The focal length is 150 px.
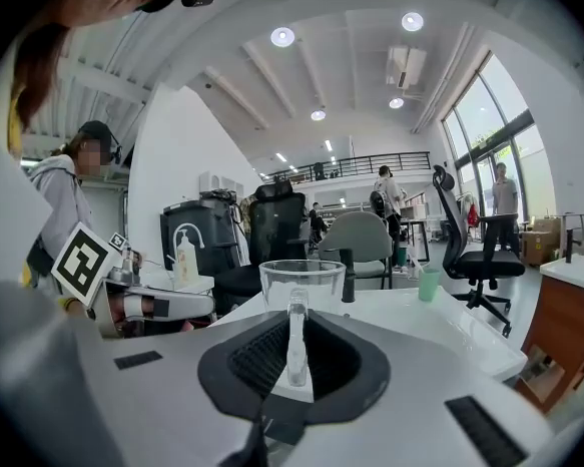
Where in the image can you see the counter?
[434, 324]

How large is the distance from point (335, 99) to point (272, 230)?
243.86 inches

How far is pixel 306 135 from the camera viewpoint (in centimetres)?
546.1

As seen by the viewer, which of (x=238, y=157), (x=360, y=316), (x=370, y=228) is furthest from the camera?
(x=238, y=157)

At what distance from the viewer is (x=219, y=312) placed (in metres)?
1.081

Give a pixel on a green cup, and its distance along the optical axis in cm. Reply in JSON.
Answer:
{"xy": [429, 284], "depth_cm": 33.5}

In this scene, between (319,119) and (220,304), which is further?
(319,119)

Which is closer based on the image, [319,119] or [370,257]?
[370,257]

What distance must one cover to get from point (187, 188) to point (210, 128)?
1.499m

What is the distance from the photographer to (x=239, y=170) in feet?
11.054

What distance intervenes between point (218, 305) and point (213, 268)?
11.83 inches

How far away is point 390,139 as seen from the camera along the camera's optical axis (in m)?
4.644

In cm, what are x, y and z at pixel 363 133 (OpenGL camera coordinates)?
(272.7, 389.4, -490.8)

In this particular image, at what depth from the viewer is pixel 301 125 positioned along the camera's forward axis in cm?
531.2

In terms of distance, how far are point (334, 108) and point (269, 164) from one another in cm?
354.6

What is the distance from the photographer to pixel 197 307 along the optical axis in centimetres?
16.0

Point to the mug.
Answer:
[302,279]

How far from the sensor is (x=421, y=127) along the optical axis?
3951 millimetres

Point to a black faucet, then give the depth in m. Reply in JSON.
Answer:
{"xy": [349, 273], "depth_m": 0.438}

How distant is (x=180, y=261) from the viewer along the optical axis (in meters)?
0.736

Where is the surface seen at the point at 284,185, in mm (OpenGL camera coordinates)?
(-61, 404, -1250)
